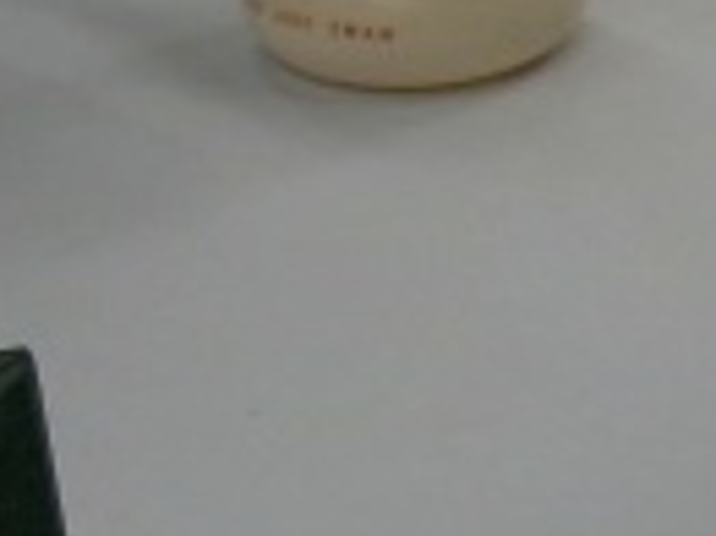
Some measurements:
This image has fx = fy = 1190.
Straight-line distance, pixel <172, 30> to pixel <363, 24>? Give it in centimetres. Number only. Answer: 9.9
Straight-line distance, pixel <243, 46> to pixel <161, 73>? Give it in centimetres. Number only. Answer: 2.9
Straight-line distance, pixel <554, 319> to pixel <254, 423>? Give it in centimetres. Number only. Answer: 6.5
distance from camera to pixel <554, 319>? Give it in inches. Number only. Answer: 9.6
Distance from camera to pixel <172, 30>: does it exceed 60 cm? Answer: no
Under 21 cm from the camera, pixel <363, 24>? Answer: no
